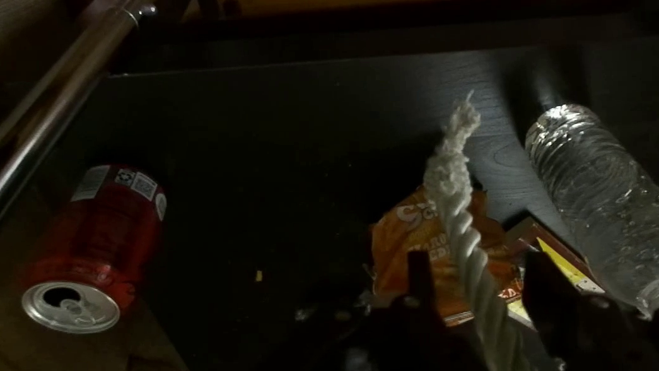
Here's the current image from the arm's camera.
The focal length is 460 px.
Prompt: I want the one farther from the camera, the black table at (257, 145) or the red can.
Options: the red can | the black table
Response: the black table

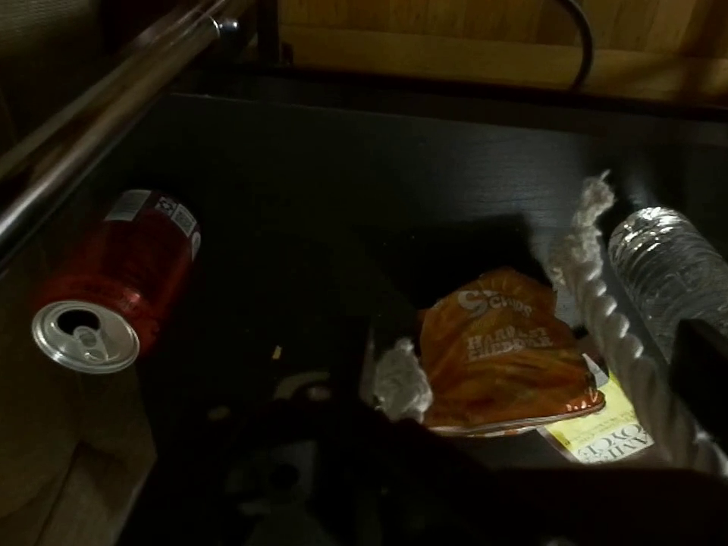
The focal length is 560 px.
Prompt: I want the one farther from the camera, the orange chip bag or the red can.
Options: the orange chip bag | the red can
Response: the orange chip bag

